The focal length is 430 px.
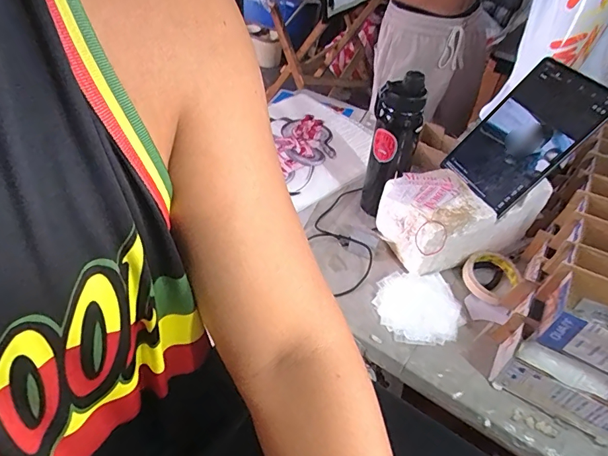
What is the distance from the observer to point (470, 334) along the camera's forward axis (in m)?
0.663

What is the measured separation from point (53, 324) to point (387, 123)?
62.5 cm

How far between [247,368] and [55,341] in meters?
0.116

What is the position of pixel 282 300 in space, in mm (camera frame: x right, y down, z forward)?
(-13, 44, 262)

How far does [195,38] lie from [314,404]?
0.732 ft

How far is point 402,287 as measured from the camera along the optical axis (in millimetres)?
708

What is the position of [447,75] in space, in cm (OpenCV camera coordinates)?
(42.4, -44.9, 127.8)

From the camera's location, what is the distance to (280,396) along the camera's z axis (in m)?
0.282

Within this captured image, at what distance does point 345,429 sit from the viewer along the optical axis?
276 mm

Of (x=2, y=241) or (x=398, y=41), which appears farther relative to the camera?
(x=398, y=41)

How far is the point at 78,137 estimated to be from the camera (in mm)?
180

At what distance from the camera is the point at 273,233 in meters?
0.261

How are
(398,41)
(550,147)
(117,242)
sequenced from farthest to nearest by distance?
(398,41), (550,147), (117,242)

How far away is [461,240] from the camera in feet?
2.327

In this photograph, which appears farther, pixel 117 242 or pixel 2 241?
pixel 117 242

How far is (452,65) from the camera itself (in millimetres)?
1274

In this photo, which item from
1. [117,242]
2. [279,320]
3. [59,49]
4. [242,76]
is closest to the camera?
[59,49]

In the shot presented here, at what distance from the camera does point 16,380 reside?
0.205m

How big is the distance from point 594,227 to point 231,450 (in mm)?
598

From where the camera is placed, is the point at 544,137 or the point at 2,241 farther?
the point at 544,137

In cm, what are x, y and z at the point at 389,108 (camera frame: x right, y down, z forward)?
(14.0, -19.6, 70.9)

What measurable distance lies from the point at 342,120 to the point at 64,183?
0.970 meters

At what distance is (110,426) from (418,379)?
0.448m
